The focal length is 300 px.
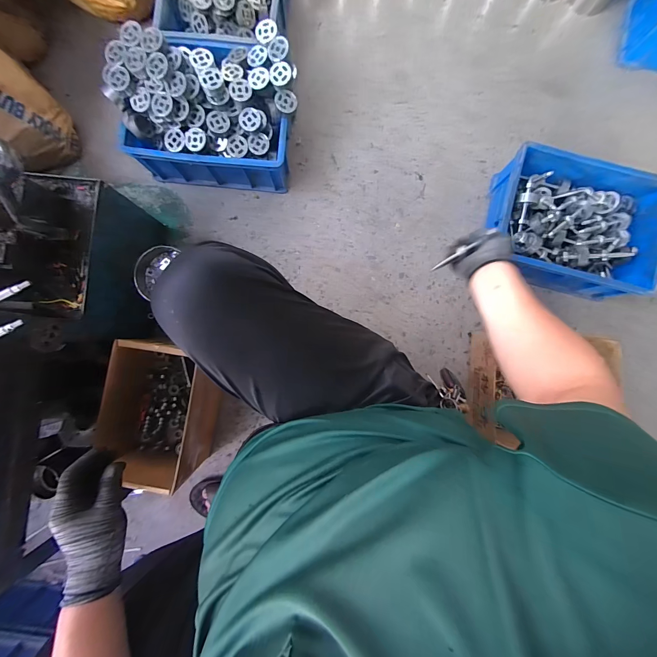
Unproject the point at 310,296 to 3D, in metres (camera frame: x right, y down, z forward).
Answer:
(-0.051, -0.092, 0.862)

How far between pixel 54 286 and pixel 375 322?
736 mm

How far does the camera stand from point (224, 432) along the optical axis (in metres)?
0.856

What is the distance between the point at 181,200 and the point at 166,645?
963 mm

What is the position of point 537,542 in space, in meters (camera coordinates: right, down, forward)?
(0.109, 0.111, 0.156)

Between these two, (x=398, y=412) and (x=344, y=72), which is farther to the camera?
(x=344, y=72)

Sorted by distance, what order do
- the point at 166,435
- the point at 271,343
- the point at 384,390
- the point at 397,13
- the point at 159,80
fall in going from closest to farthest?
the point at 271,343, the point at 384,390, the point at 159,80, the point at 166,435, the point at 397,13

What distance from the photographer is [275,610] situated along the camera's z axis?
240 millimetres

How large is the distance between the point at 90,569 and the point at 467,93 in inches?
53.11

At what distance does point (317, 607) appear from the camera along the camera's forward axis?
204 mm

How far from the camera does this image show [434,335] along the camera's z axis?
34.39 inches

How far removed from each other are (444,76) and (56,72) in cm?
114.1

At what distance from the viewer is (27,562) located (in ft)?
1.740

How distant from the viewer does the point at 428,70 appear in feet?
2.949

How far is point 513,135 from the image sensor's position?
2.969 feet

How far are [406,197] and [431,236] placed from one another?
134 millimetres

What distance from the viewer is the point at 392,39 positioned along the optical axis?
1007mm

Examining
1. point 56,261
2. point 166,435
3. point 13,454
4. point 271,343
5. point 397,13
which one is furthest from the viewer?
point 397,13

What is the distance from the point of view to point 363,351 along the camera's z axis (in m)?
0.439

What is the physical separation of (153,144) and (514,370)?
0.976 meters

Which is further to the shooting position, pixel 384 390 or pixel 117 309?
pixel 117 309

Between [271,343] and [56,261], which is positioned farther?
[56,261]

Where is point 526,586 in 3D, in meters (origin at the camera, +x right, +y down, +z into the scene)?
(0.096, 0.124, 0.145)
